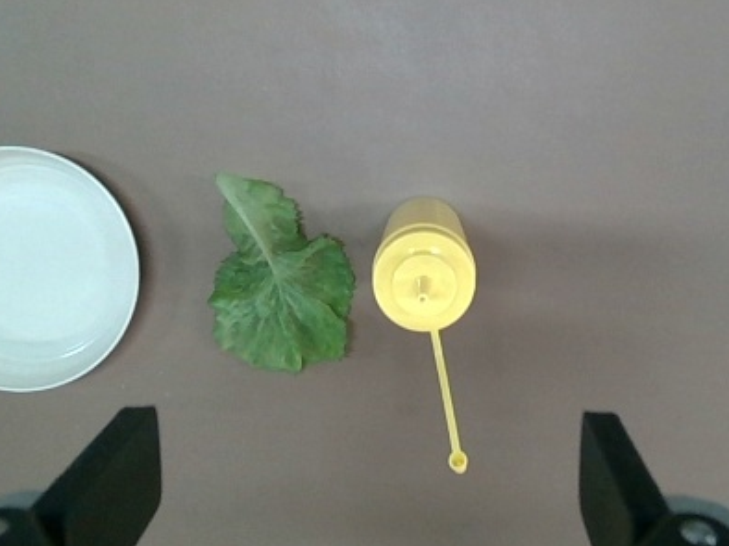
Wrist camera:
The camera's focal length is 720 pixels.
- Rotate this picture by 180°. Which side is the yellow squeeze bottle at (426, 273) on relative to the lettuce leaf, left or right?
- left
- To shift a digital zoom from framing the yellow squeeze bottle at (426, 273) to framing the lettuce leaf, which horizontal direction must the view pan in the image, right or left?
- left
